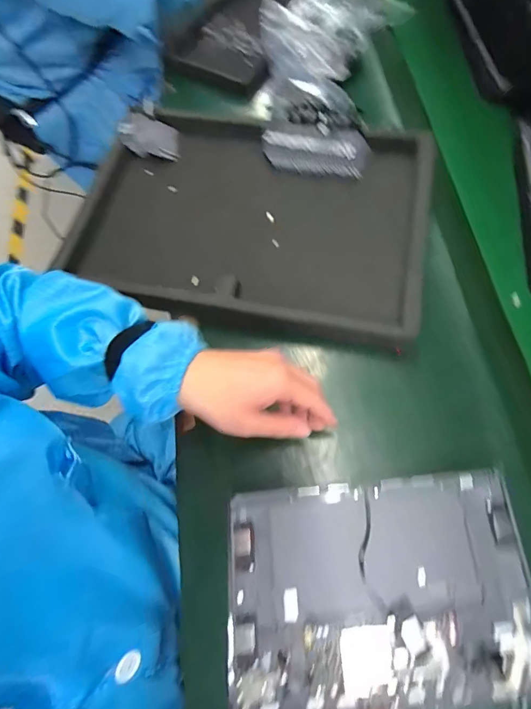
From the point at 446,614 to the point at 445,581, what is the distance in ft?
0.076

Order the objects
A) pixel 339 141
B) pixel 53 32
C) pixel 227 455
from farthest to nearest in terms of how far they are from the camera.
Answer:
pixel 53 32, pixel 339 141, pixel 227 455

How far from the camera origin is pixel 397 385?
1.376 feet

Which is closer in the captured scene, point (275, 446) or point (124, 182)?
point (275, 446)

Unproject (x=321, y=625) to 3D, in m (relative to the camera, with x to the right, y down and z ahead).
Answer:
(0.049, 0.228, 0.331)

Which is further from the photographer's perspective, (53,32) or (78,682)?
(53,32)

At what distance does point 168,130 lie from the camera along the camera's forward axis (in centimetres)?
53.3

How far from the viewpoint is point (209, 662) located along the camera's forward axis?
0.391 metres

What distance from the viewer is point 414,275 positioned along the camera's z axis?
42.1 cm

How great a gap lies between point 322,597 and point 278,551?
5.3 cm

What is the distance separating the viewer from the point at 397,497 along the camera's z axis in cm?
35.4

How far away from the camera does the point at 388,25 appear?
1.861 feet

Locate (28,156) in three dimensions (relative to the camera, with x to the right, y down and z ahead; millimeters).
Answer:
(-546, -465, 906)

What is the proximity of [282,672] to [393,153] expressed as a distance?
22.39 inches

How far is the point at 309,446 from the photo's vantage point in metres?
0.410

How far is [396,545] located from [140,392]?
26.1cm

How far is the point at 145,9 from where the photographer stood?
1.889ft

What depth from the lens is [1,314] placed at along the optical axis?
32.3 cm

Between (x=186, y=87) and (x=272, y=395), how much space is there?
567 mm

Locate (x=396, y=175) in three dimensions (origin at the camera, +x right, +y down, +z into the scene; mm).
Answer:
(178, -241, 488)

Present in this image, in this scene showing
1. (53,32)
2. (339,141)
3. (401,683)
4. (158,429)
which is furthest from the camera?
(53,32)

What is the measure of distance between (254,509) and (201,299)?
22.5cm

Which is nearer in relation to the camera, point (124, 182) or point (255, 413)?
point (255, 413)
